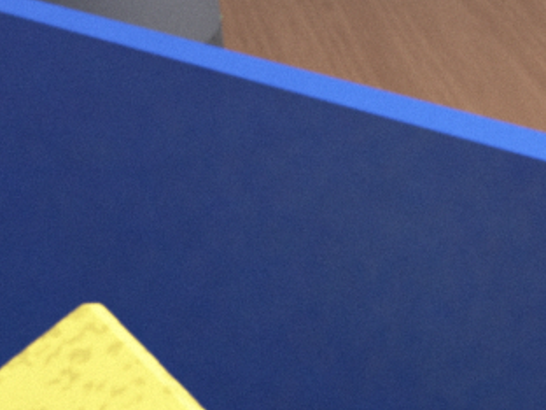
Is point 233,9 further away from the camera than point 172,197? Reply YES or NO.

YES.

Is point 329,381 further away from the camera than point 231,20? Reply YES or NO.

NO.

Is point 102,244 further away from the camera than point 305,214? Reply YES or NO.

YES.

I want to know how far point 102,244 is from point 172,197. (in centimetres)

3.8 centimeters.

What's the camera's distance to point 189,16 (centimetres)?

56.4 centimeters.

